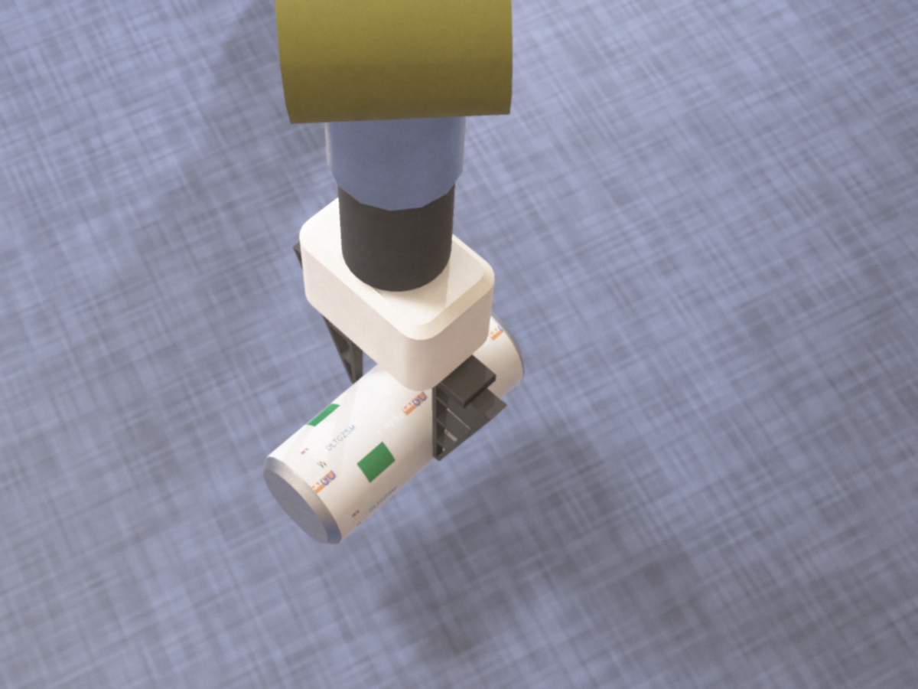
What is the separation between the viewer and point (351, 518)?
652 mm

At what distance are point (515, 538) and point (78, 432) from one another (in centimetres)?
25.5

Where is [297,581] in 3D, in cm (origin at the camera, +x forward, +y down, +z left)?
(75.9, 12.8, 8.7)

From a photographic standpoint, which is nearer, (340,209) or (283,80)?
(283,80)

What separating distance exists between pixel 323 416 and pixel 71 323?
239mm

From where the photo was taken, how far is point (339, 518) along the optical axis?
0.646m

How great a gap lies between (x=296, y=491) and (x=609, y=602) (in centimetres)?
20.3

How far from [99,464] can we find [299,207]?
0.199 m

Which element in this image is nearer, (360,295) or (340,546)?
(360,295)

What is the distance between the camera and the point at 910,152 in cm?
88.4

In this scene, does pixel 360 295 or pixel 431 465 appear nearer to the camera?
pixel 360 295

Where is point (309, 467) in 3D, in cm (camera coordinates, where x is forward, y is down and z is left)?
(64.4, 5.6, 6.9)

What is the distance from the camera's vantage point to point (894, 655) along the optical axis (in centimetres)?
74.0

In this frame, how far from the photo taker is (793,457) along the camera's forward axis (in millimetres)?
791

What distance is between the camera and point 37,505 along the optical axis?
0.779m

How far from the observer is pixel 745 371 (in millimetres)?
815

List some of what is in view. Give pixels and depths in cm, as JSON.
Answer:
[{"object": "can", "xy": [369, 445], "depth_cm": 65.3}]

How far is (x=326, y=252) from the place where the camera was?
56.4cm
